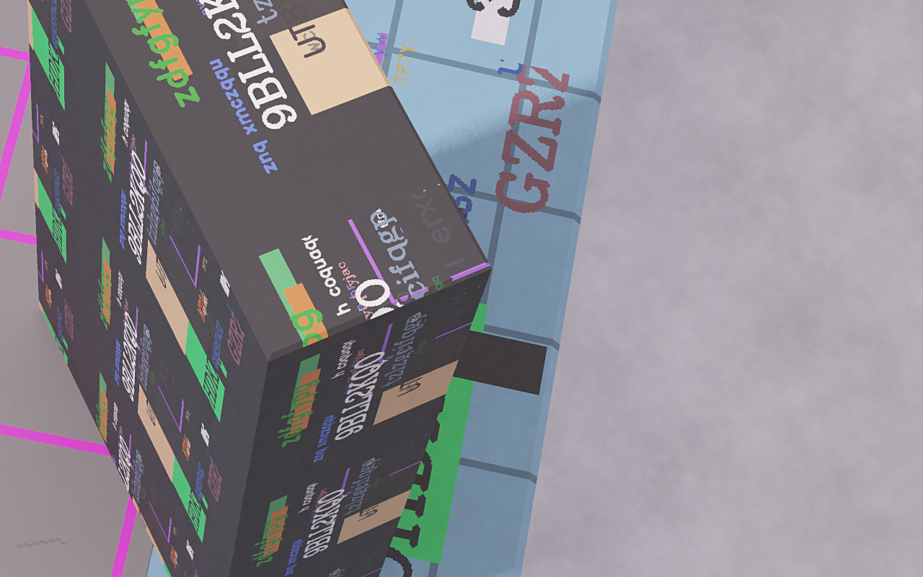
**Estimate the camera's range to the spot at (x=457, y=241). (in m) Answer in a sentence.**
The spot at (x=457, y=241) sits 0.365m from the camera.

**Say the depth of the spot at (x=445, y=417). (in m) Answer in a sentence.**
From where the picture was taken, the spot at (x=445, y=417) is about 0.535m away.

**Roughly how far is the spot at (x=338, y=291) from the spot at (x=457, y=241) in the actual scene in m? Answer in a sentence.**
The actual distance between the spot at (x=338, y=291) and the spot at (x=457, y=241) is close to 0.020m.

